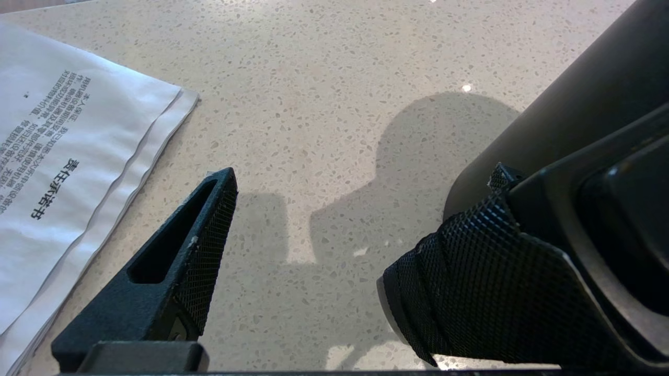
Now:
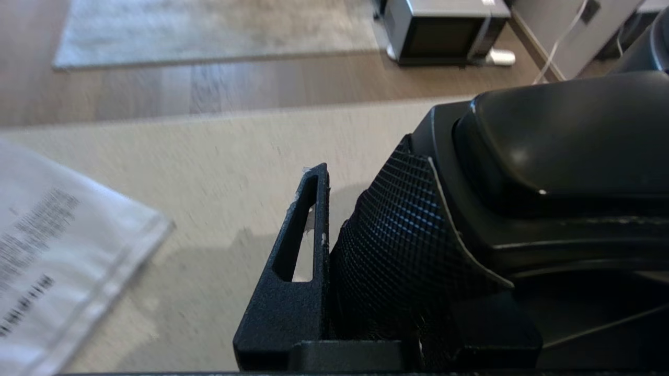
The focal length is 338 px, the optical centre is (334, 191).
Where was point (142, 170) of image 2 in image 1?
[156, 45]
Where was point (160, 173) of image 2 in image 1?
[177, 46]
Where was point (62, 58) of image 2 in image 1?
out of view
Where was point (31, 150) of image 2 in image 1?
[32, 31]
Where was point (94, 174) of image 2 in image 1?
[104, 53]
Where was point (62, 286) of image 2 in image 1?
[88, 168]
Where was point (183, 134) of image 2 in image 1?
[198, 2]
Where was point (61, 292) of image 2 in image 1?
[88, 174]
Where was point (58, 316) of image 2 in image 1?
[90, 198]
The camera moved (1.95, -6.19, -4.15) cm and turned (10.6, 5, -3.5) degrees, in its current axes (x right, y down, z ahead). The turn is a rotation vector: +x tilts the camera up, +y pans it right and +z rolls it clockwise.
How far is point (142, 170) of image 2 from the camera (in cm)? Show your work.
Match in image 1: (156, 45)
Lens distortion: small
Corrected for the turn = (156, 45) rotated by (-10.6, -5, 3.5) degrees = (137, 98)
Disparity in y = 98 − 170 = -72 px
Pixels from centre = 98 − 191 = -93 px
Depth = (focal length × move down − pixels from centre × move ahead) ÷ disparity = (338 × (-6.19) − (-93) × (-4.15)) ÷ (-72) = (-2092.22 − 385.95) ÷ (-72) = -2478.17 ÷ (-72) = 34.4 cm
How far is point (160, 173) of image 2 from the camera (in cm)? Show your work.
Match in image 1: (177, 46)
Lens distortion: small
Corrected for the turn = (177, 46) rotated by (-10.6, -5, 3.5) degrees = (158, 101)
Disparity in y = 101 − 173 = -72 px
Pixels from centre = 101 − 191 = -90 px
Depth = (focal length × move down − pixels from centre × move ahead) ÷ disparity = (338 × (-6.19) − (-90) × (-4.15)) ÷ (-72) = (-2092.22 − 373.5) ÷ (-72) = -2465.72 ÷ (-72) = 34.2 cm
